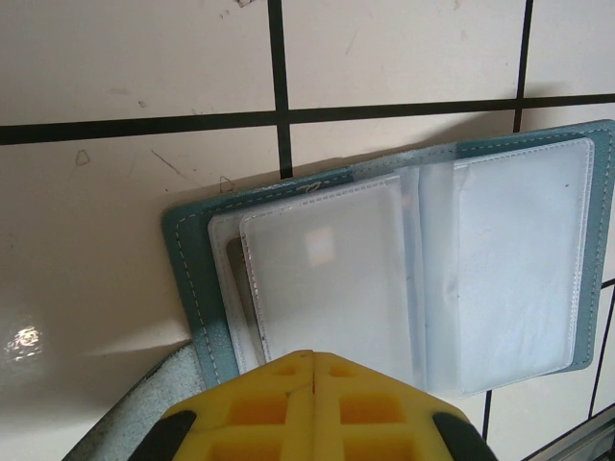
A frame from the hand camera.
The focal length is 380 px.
point x=478, y=361 camera distance - 5.9 inches.
point x=597, y=365 distance from lens - 9.1 inches.
est. distance point x=131, y=317 to point x=177, y=276 - 0.7 inches.
point x=224, y=56 to point x=315, y=125 straight line - 1.2 inches.
point x=131, y=317 z distance from camera - 4.1 inches.
Euclidean distance point x=60, y=123 to point x=597, y=365 - 11.7 inches.
point x=60, y=123 z-depth - 3.4 inches.
